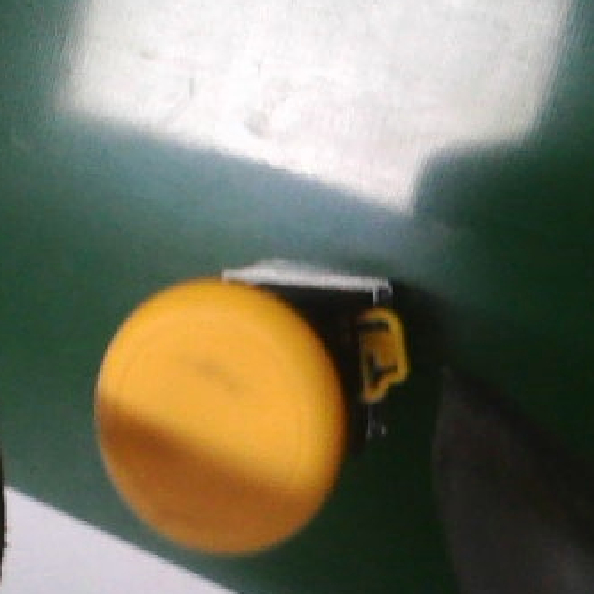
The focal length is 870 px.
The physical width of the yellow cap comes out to 4 centimeters.
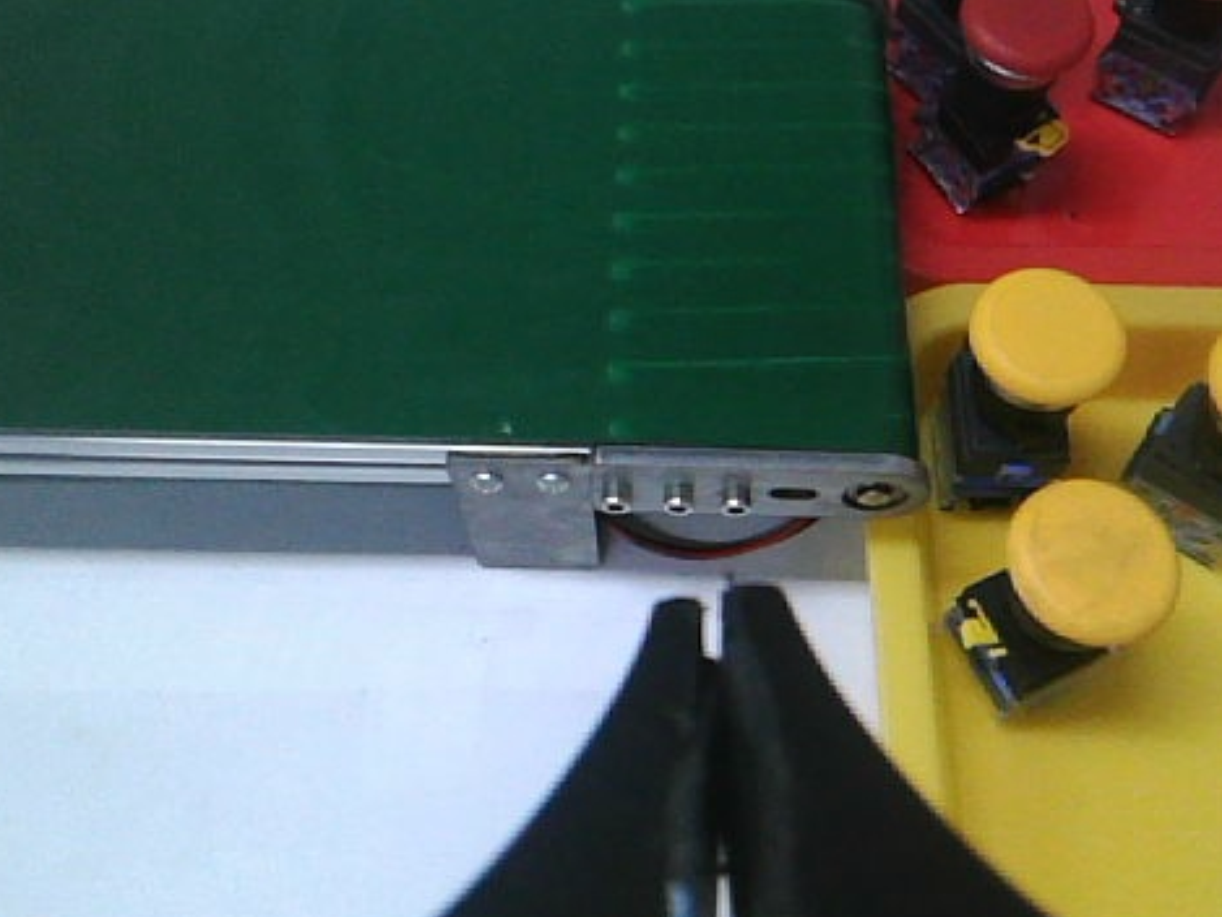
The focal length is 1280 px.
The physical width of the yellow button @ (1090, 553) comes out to 4 centimeters.
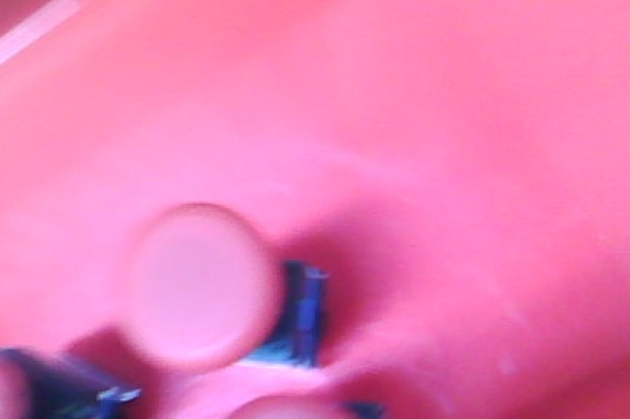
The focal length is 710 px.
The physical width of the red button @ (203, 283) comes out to 4 centimeters.
